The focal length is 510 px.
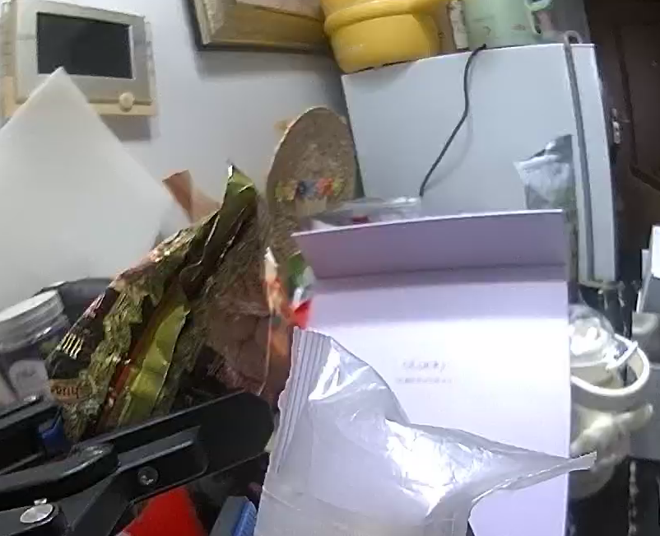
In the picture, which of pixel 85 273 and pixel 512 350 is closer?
pixel 512 350

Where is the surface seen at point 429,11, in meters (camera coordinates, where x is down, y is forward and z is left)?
(-0.517, 0.904, -0.187)

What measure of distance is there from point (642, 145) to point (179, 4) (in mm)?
3512

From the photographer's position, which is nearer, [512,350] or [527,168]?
[512,350]

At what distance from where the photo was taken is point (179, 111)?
28.80 inches

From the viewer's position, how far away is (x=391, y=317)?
419mm

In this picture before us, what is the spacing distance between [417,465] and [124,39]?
689mm

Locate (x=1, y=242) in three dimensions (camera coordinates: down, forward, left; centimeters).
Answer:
(-4.3, 44.7, 33.7)

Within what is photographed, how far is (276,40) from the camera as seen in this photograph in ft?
2.952

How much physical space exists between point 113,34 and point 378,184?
0.636 metres

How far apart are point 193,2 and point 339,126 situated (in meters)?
0.342

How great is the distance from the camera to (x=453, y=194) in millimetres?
999

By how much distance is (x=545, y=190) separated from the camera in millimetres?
571

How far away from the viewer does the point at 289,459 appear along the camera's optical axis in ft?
0.352

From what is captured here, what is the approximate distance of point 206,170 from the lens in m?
0.780

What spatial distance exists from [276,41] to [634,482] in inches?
35.39

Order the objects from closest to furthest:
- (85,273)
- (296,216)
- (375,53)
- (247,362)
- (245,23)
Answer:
(247,362) → (85,273) → (296,216) → (245,23) → (375,53)

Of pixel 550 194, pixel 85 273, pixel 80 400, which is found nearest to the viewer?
pixel 80 400

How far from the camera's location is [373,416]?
10.8cm

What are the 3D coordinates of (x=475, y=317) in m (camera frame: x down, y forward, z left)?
(0.037, 0.388, -0.114)

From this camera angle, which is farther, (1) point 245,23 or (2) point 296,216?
(1) point 245,23

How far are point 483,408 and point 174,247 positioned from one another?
284 millimetres

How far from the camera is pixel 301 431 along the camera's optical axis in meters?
0.110
